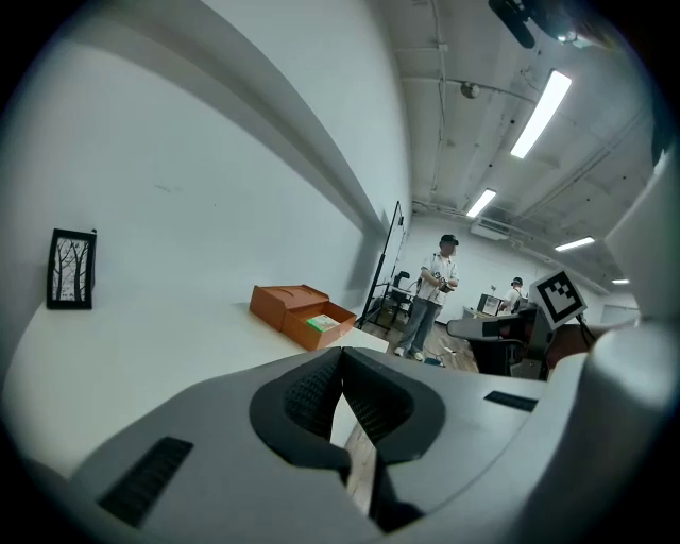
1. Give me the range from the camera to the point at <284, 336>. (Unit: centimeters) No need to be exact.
Approximately 39 cm
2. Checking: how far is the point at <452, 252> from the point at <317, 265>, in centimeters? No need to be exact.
Approximately 171 cm
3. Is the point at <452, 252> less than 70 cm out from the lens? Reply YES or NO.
NO
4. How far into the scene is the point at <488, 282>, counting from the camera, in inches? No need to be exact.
Approximately 163 in
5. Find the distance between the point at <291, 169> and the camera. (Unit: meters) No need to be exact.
Approximately 0.56 m
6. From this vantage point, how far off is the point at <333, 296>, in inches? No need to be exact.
Approximately 56 in
